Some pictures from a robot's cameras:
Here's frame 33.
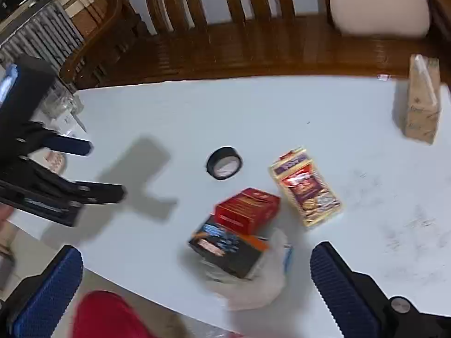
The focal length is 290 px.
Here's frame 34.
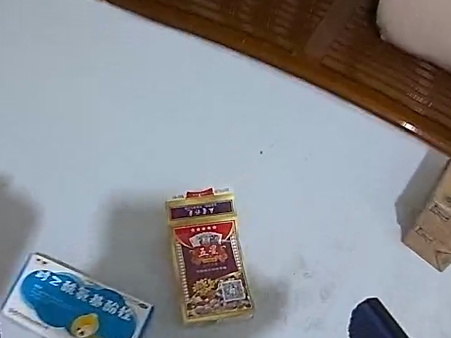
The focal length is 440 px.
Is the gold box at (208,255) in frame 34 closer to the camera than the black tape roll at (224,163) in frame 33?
yes
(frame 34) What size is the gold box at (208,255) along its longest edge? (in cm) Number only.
10.5
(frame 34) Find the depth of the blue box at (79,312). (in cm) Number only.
32.3
